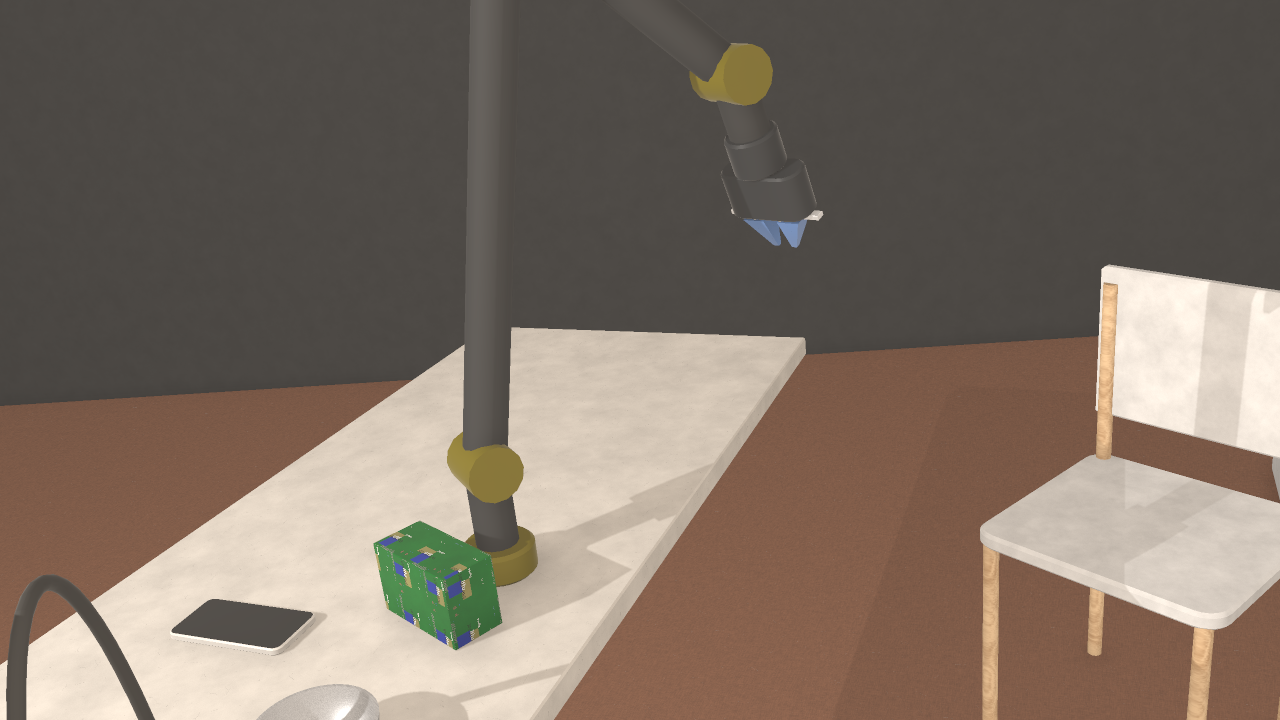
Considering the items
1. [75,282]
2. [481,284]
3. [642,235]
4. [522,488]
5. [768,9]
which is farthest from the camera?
[75,282]

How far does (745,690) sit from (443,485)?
3.924ft

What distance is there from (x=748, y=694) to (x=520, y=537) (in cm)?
132.0

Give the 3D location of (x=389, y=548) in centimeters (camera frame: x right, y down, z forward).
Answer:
(-25.2, 18.9, 113.0)

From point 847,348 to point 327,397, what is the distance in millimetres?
1979

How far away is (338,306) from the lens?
430.5 centimetres

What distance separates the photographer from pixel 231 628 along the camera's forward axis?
3.781ft

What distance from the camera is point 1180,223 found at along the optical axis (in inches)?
153.92

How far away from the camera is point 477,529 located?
3.899ft

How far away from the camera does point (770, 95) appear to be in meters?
3.879

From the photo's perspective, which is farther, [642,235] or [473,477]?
[642,235]

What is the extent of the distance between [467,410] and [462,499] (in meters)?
0.276

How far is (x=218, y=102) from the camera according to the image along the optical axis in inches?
159.90

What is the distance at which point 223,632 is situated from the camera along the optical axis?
114.7cm

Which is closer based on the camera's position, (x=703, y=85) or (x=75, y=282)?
(x=703, y=85)

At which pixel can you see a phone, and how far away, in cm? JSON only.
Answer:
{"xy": [243, 626], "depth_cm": 115.4}

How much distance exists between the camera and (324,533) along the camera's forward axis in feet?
4.413

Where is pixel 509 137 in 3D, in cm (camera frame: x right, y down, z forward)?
(-12.5, -21.3, 107.6)
